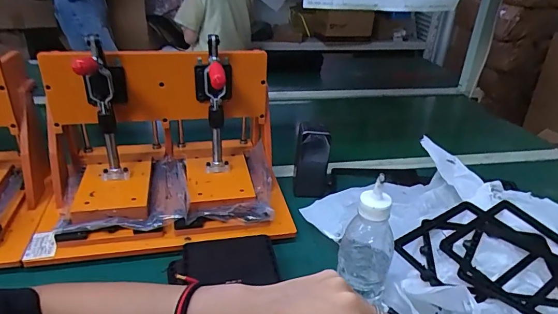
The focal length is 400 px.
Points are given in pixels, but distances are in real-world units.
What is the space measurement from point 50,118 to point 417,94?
108.8cm

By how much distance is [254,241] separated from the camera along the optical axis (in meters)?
0.553

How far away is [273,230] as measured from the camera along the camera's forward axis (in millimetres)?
617

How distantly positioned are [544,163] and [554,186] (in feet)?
0.332

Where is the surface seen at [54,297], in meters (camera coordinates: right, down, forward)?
(-0.207, 0.130, 0.366)

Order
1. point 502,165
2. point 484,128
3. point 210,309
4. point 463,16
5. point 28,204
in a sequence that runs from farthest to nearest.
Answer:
point 463,16, point 484,128, point 502,165, point 28,204, point 210,309

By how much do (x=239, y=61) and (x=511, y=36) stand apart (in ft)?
7.139

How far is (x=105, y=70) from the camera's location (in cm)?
55.4

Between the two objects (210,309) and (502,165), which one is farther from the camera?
(502,165)

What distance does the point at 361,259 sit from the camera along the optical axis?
465 mm

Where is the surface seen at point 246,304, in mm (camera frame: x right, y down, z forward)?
(-27, 122, 327)

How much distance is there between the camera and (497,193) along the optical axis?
605 mm

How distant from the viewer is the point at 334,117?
1376 millimetres

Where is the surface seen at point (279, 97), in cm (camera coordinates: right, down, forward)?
(0.1, -18.8, 124.6)

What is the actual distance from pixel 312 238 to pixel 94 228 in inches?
12.52

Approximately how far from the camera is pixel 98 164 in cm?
67.8

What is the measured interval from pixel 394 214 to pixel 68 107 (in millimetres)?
534

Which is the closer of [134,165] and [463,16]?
[134,165]

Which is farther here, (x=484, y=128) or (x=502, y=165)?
(x=484, y=128)

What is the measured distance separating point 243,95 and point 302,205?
0.688ft

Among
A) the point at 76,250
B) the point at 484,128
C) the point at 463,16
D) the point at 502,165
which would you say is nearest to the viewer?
the point at 76,250

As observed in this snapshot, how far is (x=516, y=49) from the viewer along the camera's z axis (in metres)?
2.233

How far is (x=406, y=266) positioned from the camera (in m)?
0.544
